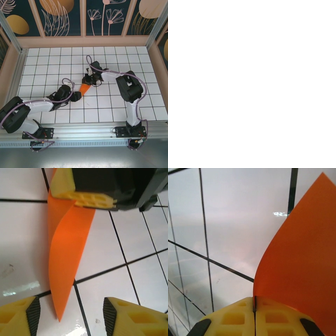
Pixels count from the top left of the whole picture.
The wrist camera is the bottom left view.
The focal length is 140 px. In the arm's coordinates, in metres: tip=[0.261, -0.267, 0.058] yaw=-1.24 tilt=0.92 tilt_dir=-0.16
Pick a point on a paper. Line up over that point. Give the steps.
Paper: pixel (65, 255)
Where the gripper would land: (44, 301)
Error right in the image ≈ 0.018 m
Error up in the image ≈ 0.048 m
Image right, in the arm's axes = (cos(yaw), sin(yaw)) = (cos(-1.24), sin(-1.24)) = (0.325, -0.946)
Image up, in the arm's axes = (-sin(yaw), cos(yaw)) = (0.946, 0.325)
Move = error right × image right + error up × image up = 0.018 × (0.325, -0.946) + 0.048 × (0.946, 0.325) = (0.051, -0.001) m
New position = tip + move = (0.261, -0.267) + (0.051, -0.001) = (0.312, -0.268) m
Length of the move = √(0.051² + (-0.001)²) = 0.051 m
Lined up before the move (within 0.02 m)? 0.051 ≥ 0.02, so no
